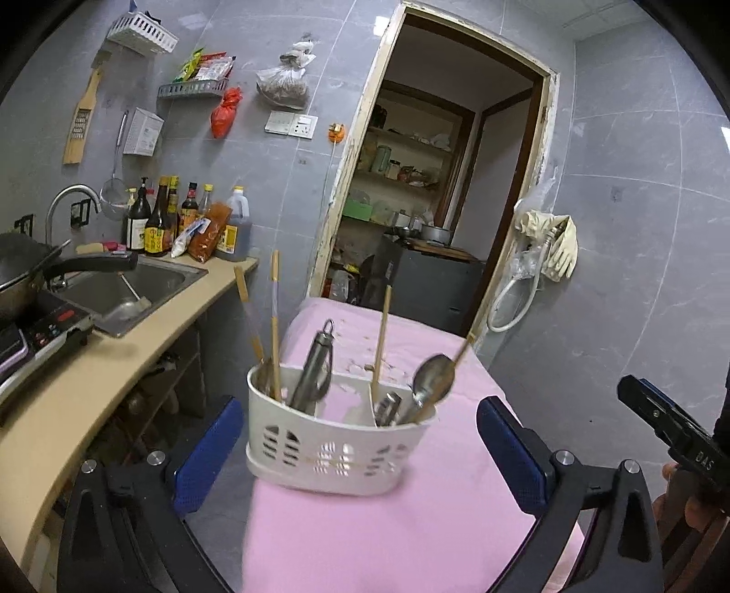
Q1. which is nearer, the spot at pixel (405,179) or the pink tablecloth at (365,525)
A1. The pink tablecloth at (365,525) is nearer.

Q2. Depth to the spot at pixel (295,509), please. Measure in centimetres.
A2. 24.4 cm or so.

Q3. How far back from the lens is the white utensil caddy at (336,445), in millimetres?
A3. 235 mm from the camera.

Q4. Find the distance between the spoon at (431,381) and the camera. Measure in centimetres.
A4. About 25.9 cm from the camera.

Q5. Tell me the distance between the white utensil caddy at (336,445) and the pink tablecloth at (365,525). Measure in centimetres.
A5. Straight line: 11.6 cm.

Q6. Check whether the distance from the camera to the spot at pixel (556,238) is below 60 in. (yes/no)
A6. Yes

